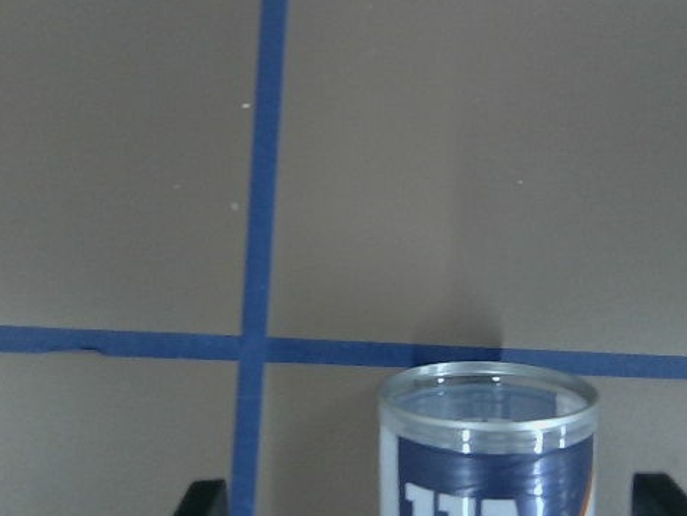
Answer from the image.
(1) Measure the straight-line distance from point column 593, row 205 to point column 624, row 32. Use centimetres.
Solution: 7.2cm
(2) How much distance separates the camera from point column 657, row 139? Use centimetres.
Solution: 27.4cm
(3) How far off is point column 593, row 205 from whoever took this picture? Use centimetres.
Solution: 27.3cm
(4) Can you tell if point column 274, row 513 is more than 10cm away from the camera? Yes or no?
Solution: yes
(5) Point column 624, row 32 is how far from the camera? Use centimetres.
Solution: 26.9cm
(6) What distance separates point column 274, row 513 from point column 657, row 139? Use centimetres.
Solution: 21.9cm
